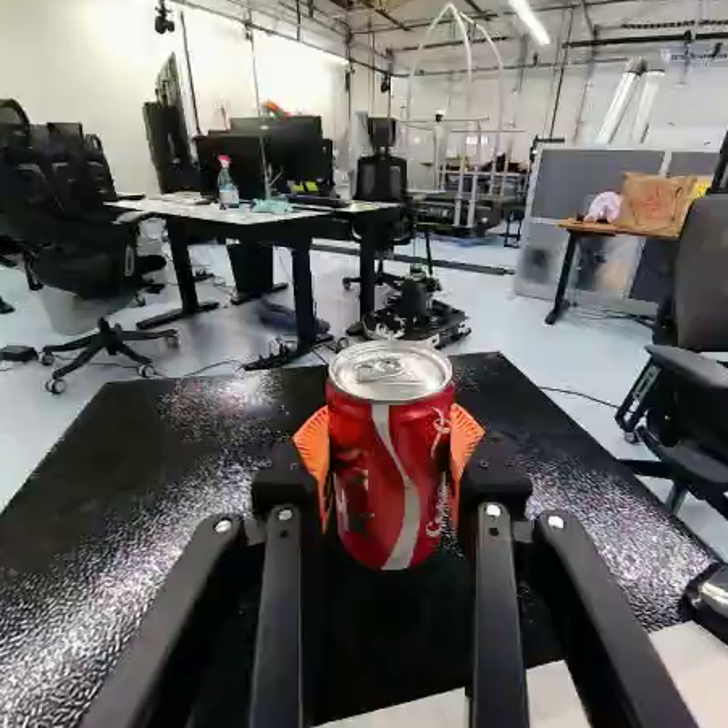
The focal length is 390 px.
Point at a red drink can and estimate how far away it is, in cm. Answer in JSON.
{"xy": [394, 510], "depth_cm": 17.2}
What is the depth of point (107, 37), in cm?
445.7
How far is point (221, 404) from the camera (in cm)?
37.7
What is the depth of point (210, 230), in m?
1.572
